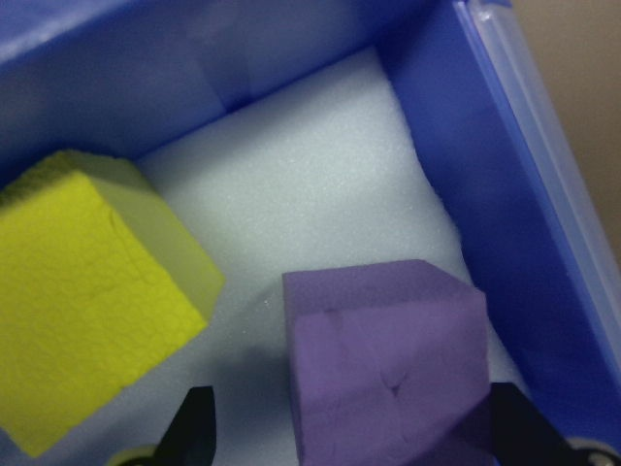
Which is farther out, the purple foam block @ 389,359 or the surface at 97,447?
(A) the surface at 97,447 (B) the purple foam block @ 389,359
A

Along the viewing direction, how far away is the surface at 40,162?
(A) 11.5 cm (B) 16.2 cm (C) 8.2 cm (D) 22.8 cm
A

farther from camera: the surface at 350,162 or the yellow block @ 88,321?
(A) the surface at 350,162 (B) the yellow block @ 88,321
A

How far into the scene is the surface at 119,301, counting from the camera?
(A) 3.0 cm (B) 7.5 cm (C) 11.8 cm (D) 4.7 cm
C

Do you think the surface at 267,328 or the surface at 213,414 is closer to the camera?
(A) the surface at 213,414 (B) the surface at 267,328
A

